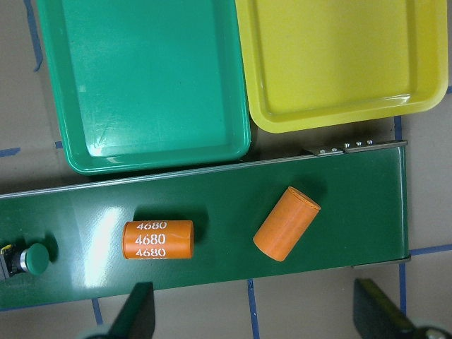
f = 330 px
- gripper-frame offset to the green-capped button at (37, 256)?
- 248 millimeters to the left, then 76 millimeters down, then 236 millimeters forward
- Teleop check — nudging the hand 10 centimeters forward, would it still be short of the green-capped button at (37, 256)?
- yes
